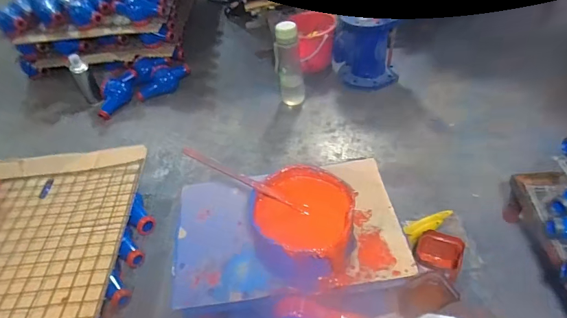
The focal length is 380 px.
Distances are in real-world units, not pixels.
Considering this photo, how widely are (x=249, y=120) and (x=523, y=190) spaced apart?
80.3cm

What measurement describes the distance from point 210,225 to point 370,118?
2.297 feet

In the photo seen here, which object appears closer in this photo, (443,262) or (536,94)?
(443,262)

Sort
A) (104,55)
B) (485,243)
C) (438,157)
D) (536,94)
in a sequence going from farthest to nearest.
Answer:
1. (104,55)
2. (536,94)
3. (438,157)
4. (485,243)

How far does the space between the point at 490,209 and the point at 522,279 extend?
174mm

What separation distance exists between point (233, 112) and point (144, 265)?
595 millimetres

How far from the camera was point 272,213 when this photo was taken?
613 mm

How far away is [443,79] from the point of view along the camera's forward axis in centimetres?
135.6

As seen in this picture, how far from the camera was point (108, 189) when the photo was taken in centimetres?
96.9

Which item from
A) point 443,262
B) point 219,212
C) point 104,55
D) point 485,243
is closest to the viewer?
point 219,212

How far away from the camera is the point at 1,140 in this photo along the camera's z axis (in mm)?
1359

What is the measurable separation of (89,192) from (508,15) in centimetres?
154.8

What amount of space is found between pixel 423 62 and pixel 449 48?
0.384 feet

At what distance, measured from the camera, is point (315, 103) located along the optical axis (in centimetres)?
129.8

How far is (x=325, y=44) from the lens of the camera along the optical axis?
1.344m

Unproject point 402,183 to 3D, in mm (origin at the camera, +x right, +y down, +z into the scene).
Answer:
(321, 66, 1037)

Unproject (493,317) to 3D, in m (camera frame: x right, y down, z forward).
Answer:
(0.404, 0.306, 0.742)

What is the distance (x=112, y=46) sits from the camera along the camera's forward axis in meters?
1.420

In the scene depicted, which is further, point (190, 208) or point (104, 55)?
point (104, 55)

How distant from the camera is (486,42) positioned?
139.7 centimetres

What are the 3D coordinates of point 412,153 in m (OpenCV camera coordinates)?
(0.366, -0.017, 1.095)

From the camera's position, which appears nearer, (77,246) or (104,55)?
(77,246)

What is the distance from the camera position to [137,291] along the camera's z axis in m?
0.890
